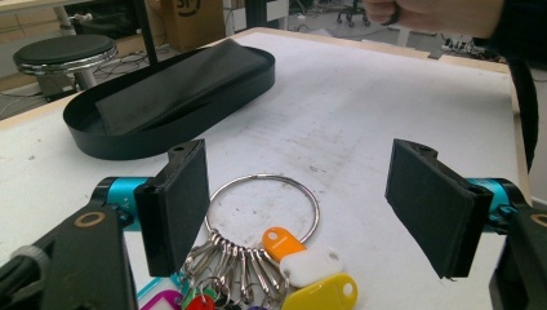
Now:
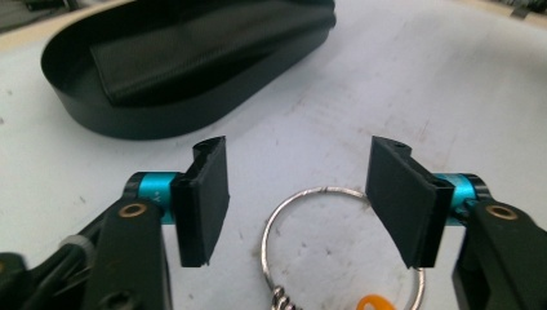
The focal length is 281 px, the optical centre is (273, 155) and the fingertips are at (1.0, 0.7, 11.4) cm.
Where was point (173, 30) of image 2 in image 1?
[155, 85]
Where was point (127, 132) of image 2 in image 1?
[119, 154]
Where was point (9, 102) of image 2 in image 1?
[38, 146]
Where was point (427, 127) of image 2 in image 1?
[340, 133]
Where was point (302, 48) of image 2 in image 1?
[250, 92]
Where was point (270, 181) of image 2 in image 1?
[217, 175]
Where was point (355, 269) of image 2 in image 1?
[271, 219]
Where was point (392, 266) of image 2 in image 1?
[299, 216]
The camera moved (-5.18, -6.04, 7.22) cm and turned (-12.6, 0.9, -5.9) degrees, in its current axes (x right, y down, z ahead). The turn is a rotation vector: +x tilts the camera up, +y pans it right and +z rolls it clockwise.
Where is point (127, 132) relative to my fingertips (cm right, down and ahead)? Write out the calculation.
Match in image 1: (119, 154)
Lens distortion: small
Corrected for the turn = (119, 154) rotated by (12.6, -0.9, 5.9) degrees = (112, 74)
Shift in y = 74 - 132 = -58 px
Pixels from centre = 74 - 155 = -81 px
Depth = (focal length × move down - pixels from centre × move ahead) / shift = (281 × (-6.04) - (-81) × 7.22) / (-58) = (-1697.24 - (-584.82)) / (-58) = -1112.42 / (-58) = 19.2 cm
Right of the camera = (x - centre x) × depth / focal length = (127 - 273) × 19.2 / 281 = -10.0 cm
Down from the camera = (y - centre y) × depth / focal length = (132 - 155) × 19.2 / 281 = -1.6 cm
From the fingertips = (right, down, depth) - fingertips = (-10.0, -1.6, 19.2) - (1.0, 0.7, 11.4) = (-11.0, -2.3, 7.8) cm
Between the fingers? no
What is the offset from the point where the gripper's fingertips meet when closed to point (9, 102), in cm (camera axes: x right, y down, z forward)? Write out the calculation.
Match in image 1: (38, 146)
Lens distortion: small
Corrected for the turn = (38, 146) rotated by (12.6, -0.9, 5.9) degrees = (26, 56)
Shift in y = 56 - 102 = -46 px
Pixels from centre = 56 - 155 = -99 px
Depth = (focal length × move down - pixels from centre × move ahead) / shift = (281 × (-6.04) - (-99) × 7.22) / (-46) = (-1697.24 - (-714.78)) / (-46) = -982.46 / (-46) = 21.4 cm
Right of the camera ≈ -20.3 cm
Down from the camera ≈ -4.0 cm
From the fingertips = (right, down, depth) - fingertips = (-20.3, -4.0, 21.4) - (1.0, 0.7, 11.4) = (-21.3, -4.7, 10.0) cm
Between the fingers? no
